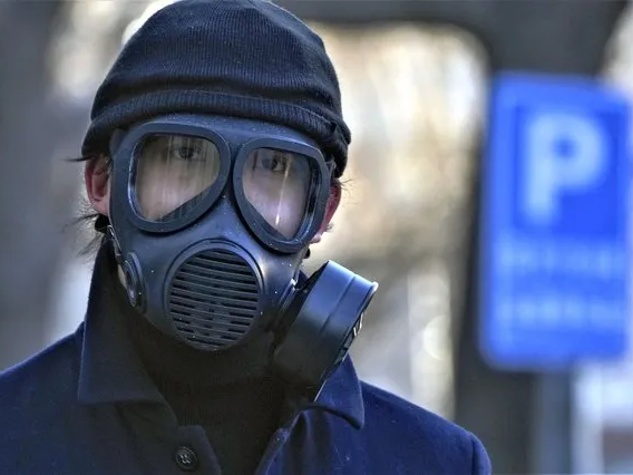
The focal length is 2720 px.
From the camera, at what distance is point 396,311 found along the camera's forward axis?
43.3 metres

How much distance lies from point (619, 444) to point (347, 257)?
1586 cm

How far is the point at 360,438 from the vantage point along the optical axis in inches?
191

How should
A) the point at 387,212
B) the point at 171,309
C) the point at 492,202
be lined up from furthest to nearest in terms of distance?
the point at 387,212 > the point at 492,202 > the point at 171,309

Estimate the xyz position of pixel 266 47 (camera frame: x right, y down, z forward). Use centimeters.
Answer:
(-9, -34, 493)

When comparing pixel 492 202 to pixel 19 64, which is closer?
pixel 492 202

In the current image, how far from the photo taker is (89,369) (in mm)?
4608

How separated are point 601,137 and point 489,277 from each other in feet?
2.18

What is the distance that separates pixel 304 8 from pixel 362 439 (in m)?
9.02

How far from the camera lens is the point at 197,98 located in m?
4.75

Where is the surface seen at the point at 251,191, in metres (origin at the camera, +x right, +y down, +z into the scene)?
(-0.12, -0.08, 4.83)

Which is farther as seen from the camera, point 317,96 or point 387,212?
point 387,212

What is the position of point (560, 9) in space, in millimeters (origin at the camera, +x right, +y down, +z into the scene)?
(1200, -1123, 13418)

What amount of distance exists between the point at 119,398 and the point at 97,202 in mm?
689

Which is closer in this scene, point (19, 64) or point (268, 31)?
point (268, 31)

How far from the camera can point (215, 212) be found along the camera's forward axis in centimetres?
466

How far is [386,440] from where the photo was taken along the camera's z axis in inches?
193

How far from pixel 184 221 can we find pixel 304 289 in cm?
31

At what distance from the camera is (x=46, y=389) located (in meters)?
4.72

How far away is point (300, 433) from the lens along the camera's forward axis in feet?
15.7

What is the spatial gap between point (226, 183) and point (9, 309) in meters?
10.7

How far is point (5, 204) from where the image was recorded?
15432 millimetres

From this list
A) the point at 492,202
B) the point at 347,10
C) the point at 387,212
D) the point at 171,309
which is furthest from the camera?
the point at 387,212
